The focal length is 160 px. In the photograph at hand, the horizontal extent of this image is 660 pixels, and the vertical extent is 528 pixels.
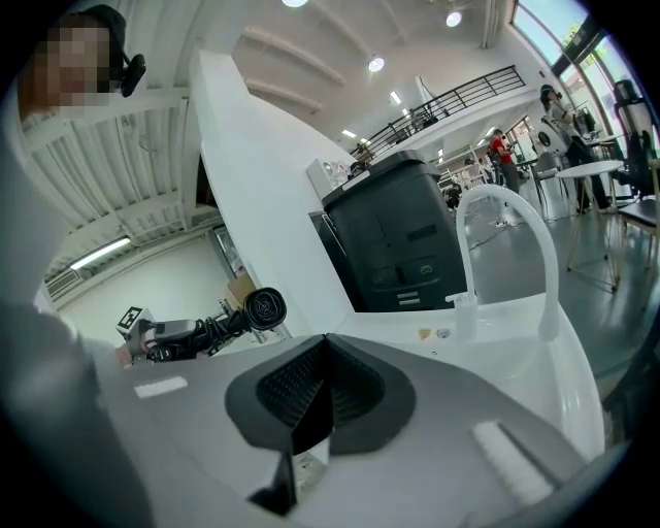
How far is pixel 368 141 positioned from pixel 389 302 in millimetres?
5878

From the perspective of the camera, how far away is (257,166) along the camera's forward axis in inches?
20.61

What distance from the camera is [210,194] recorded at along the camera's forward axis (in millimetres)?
2198

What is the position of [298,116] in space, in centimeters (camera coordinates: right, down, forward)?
(-78.5, -405.7, 342.2)

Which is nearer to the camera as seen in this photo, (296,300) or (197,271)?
(296,300)

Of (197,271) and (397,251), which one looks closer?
(397,251)

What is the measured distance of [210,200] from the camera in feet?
7.647

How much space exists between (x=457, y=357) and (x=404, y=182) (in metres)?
0.615

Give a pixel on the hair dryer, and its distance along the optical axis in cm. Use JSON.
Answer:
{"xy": [255, 308], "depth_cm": 25.7}

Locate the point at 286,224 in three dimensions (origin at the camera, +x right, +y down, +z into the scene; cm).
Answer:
(-15.2, -13.5, 56.8)

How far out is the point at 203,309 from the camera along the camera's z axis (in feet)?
8.828

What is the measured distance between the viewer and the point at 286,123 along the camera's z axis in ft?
6.793

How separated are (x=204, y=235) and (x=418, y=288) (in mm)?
4047

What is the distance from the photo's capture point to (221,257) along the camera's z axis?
6.849ft

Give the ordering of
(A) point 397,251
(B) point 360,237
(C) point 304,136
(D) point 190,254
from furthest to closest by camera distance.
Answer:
(D) point 190,254 → (C) point 304,136 → (B) point 360,237 → (A) point 397,251

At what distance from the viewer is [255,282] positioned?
4.596 feet

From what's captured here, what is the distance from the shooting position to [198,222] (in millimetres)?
2696

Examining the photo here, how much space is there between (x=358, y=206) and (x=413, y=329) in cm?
54.7
